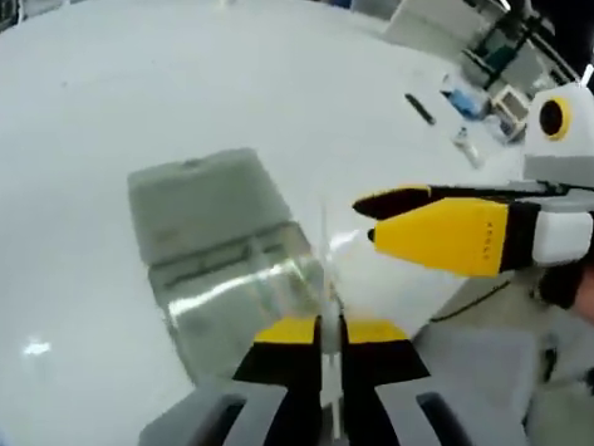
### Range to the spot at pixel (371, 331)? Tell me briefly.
Roughly 9.0 cm.

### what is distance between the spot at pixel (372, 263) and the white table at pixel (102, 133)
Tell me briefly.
About 43.0 cm.

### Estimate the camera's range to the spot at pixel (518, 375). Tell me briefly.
16.3 cm, roughly.

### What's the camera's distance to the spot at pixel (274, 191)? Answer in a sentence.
It's roughly 31.1 cm from the lens.

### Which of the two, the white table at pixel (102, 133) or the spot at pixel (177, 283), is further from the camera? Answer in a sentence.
The white table at pixel (102, 133) lies farther out.

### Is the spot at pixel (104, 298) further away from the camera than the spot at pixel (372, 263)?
No

